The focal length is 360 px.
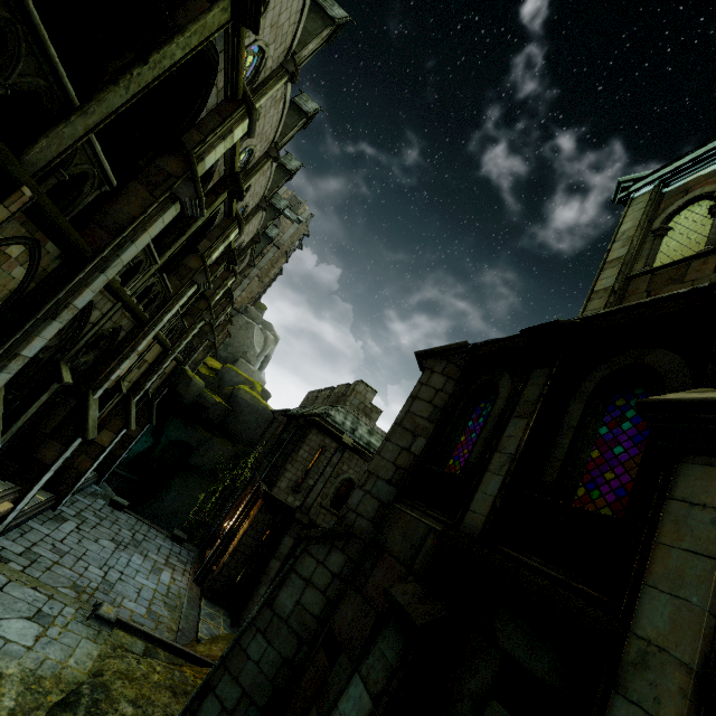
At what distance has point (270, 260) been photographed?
4306 centimetres

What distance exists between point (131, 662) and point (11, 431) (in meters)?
6.42

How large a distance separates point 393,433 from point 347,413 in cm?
1381

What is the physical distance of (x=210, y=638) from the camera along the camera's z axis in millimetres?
13977

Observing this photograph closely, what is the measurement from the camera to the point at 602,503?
7320mm

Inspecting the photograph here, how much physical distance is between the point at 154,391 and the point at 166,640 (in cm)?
1735

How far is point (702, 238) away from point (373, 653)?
36.5ft

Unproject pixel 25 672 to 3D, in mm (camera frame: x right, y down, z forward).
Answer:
(-5927, 5608, 6375)

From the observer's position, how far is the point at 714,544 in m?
2.38

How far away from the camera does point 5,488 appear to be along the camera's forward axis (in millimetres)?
10695

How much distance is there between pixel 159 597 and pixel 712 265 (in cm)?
2026

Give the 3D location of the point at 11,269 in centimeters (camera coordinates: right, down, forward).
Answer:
(-603, -155, 623)

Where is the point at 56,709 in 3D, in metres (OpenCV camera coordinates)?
(-5.10, 5.95, 6.06)

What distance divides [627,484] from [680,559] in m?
5.75

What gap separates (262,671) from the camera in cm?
568

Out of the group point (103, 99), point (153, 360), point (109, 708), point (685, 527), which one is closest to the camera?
point (685, 527)

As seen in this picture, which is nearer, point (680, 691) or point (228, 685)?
point (680, 691)

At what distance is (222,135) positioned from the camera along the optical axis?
29.4 feet

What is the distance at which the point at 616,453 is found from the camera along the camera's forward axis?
770 cm

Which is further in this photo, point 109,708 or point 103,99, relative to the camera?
point 109,708

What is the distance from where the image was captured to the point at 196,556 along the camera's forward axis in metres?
20.6

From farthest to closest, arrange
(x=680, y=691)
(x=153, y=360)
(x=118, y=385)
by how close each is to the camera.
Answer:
(x=153, y=360)
(x=118, y=385)
(x=680, y=691)

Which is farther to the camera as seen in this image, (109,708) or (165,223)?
(165,223)
